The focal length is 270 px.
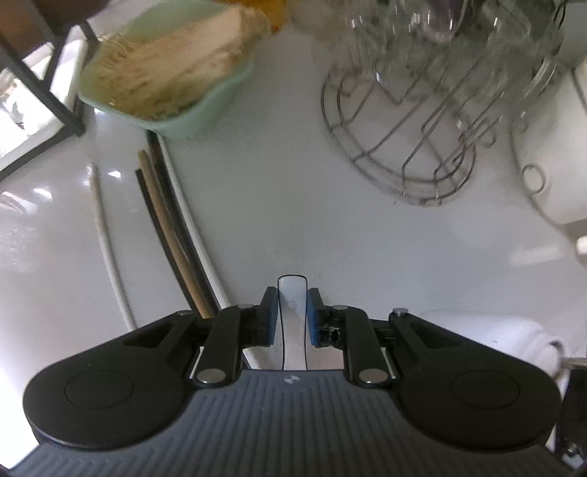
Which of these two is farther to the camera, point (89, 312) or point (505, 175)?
point (505, 175)

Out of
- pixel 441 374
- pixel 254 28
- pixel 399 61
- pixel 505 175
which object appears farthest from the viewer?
pixel 505 175

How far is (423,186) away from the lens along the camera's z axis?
0.749 ft

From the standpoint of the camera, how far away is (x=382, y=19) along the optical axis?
140mm

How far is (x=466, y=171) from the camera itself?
23.7cm

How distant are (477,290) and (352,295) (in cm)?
13.1

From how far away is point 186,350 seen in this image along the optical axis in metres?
0.074

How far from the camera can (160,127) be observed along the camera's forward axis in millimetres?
153

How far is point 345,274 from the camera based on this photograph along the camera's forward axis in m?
0.209

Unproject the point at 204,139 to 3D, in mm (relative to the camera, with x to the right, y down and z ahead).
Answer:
(-76, -77, 217)

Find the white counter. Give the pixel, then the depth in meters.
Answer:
[294,206], 0.214 meters

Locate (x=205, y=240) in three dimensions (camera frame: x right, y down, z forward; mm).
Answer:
(-67, 7, 203)

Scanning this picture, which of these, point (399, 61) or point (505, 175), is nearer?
point (399, 61)

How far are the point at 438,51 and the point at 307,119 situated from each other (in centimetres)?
13.5

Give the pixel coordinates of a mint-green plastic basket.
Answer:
(206, 110)

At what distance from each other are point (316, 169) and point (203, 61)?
122mm

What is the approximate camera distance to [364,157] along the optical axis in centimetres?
22.7

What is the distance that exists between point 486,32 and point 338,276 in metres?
0.252

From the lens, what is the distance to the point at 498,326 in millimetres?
213
